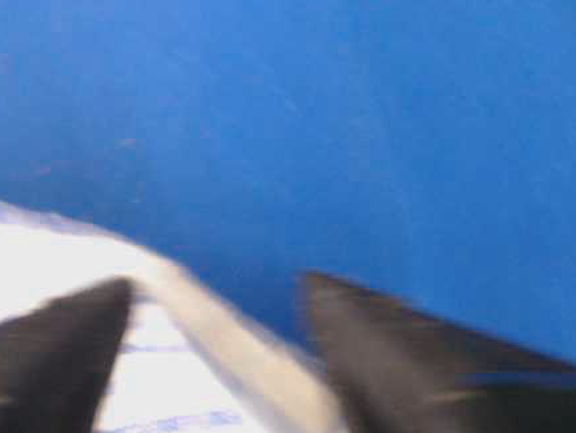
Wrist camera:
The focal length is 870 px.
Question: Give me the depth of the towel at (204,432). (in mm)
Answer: About 223 mm.

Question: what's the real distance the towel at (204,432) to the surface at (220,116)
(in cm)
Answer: About 9.0 cm.

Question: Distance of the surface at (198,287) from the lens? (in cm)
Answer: About 23.5 cm.

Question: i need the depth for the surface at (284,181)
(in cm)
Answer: About 24.9 cm.

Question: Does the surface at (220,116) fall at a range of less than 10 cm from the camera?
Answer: No.

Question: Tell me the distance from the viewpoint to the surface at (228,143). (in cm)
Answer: About 25.0 cm.

